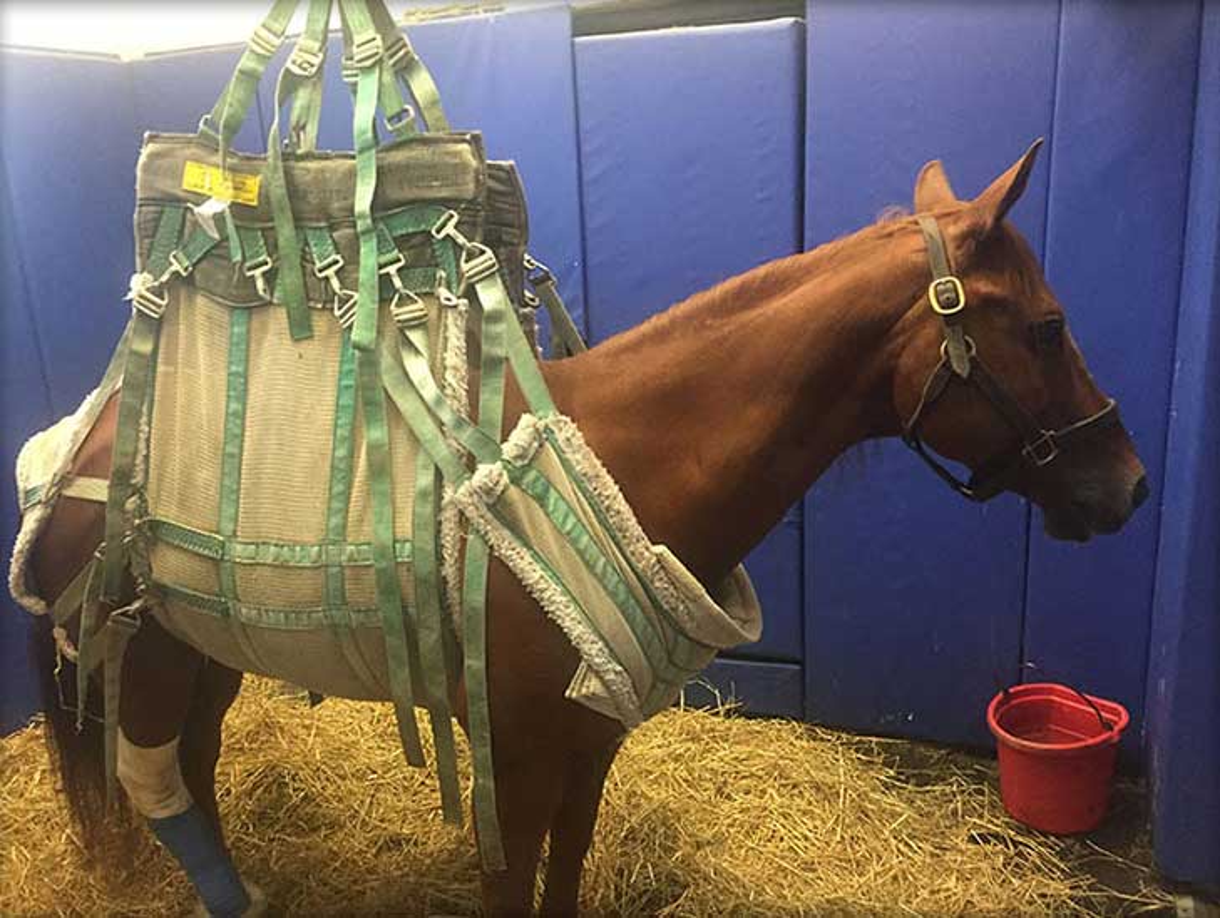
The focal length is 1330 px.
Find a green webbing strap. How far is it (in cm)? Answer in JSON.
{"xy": [477, 576], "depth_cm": 217.7}
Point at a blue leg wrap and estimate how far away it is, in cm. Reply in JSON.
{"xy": [203, 861], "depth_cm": 270.1}
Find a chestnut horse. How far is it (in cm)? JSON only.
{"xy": [705, 480], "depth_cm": 227.6}
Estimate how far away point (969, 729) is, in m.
3.856
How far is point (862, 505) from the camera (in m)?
3.765
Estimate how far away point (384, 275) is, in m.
2.240
